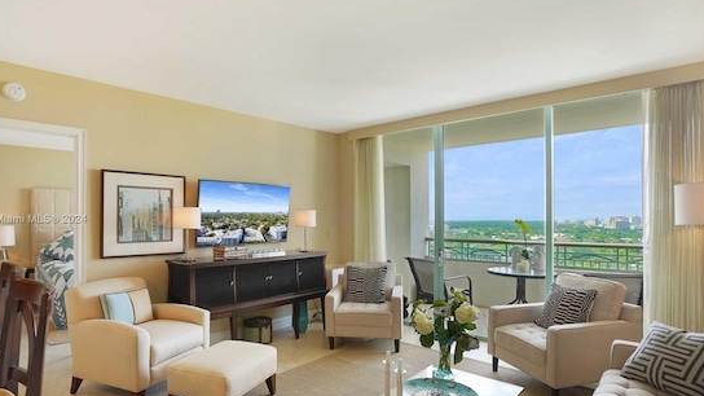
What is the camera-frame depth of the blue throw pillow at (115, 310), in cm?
310.7
